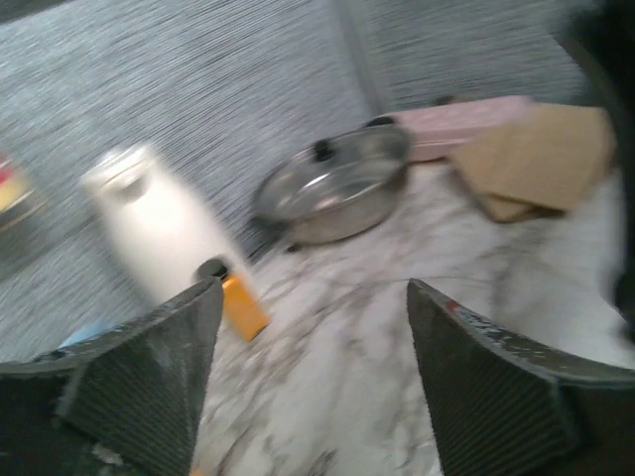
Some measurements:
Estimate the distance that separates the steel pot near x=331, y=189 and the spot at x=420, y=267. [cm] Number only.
27.2
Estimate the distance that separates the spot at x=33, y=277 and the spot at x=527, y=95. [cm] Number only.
80.3
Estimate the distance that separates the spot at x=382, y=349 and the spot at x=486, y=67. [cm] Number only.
55.2
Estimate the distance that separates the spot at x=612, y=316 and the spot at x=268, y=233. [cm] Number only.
50.8
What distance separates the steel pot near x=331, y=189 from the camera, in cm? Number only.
69.0
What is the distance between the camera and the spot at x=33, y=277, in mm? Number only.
495
